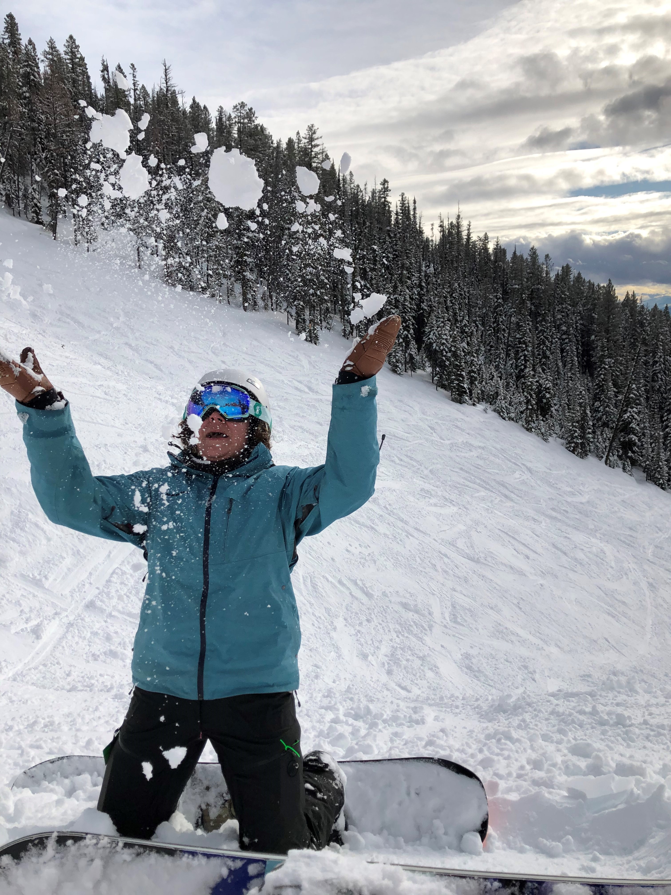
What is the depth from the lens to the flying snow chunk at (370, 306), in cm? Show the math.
Edges: (349, 316), (387, 297)
Physical size across the view ≈ 22.3 cm
Apparent size = sqrt((387 - 349)^2 + (316 - 297)^2) = 42 px
Focal length ≈ 530 px
Depth = focal length * physical size / apparent size = 530 * 22.3 / 42 = 281.4 cm
